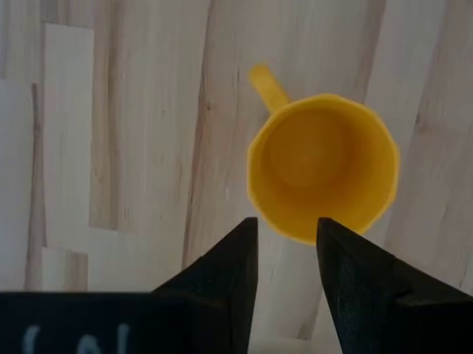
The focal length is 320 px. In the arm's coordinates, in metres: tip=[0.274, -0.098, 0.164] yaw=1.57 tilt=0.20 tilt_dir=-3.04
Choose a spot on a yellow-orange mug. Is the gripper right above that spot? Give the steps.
Yellow-orange mug: pixel (323, 152)
Spot straight below the gripper: (280, 174)
Offset right in the image ≈ 0.037 m
Offset up in the image ≈ 0.019 m
Image right, in the arm's axes = (cos(yaw), sin(yaw)) = (cos(1.57), sin(1.57)) = (0.001, 1.000)
Image up, in the arm's axes = (-sin(yaw), cos(yaw)) = (-1.000, 0.001)
Move = offset right * image right + offset up * image up = 0.037 * (0.001, 1.000) + 0.019 * (-1.000, 0.001) = (-0.019, 0.037) m
New position = tip + move = (0.274, -0.098) + (-0.019, 0.037) = (0.255, -0.061) m
Distance to move = sqrt((-0.019)^2 + 0.037^2) = 0.042 m
Lined up (within 0.02 m)? 0.042 >= 0.02, so no
